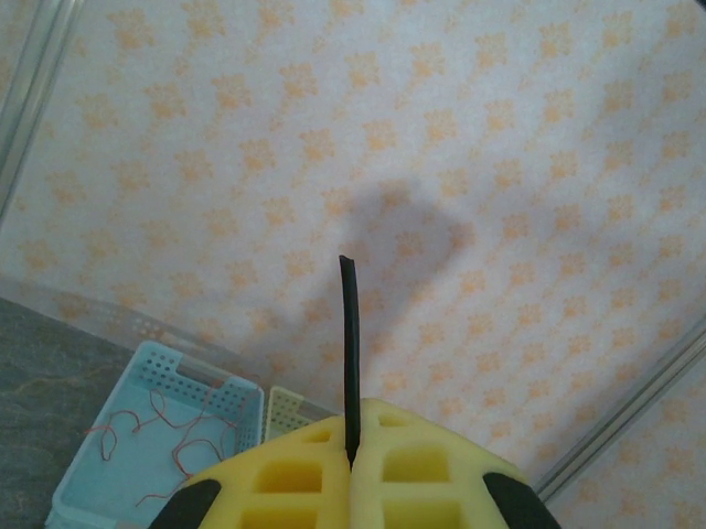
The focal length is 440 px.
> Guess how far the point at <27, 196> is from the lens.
Looks like 24.9 inches.
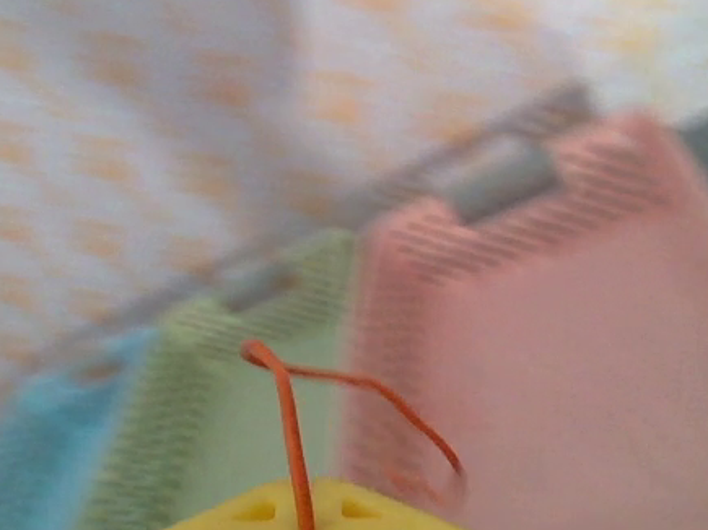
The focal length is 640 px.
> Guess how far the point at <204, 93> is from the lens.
Looks like 20.5 inches.
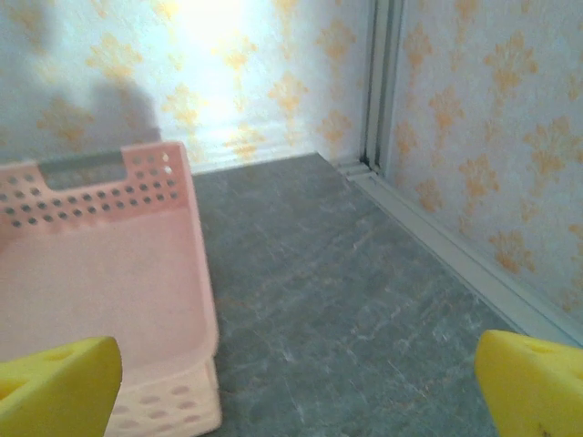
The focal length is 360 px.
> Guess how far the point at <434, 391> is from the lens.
Looks like 9.0 inches.
